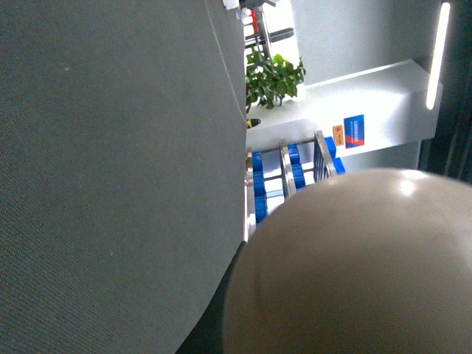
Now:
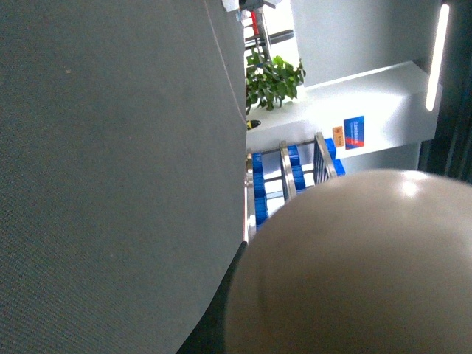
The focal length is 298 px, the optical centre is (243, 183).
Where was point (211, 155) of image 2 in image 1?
[211, 154]
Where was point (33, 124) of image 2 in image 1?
[32, 121]
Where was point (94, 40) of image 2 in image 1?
[94, 37]
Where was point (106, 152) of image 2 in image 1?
[105, 150]
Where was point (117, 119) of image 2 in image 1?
[117, 116]
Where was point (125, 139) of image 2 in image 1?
[124, 137]
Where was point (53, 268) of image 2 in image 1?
[52, 266]
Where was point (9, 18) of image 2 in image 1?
[7, 14]
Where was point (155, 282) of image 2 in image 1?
[155, 281]
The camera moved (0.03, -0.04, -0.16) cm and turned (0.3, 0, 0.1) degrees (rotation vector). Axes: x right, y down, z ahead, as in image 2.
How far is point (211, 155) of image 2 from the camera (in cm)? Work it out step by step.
Same point in image 1: (211, 154)
Lens distortion: small
Without the rotation = (211, 154) rotated by (-0.3, 0, -0.1) degrees = (211, 156)
Disparity in y = 156 - 155 = 1 px, too small to triangulate
Estimated depth ~ 71.2 cm
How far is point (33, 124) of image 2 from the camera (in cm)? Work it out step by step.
Same point in image 1: (32, 121)
Lens distortion: small
Without the rotation = (32, 121) rotated by (-0.3, 0, -0.1) degrees = (32, 123)
Disparity in x = 32 - 33 = -1 px, too small to triangulate
Estimated depth ~ 22.3 cm
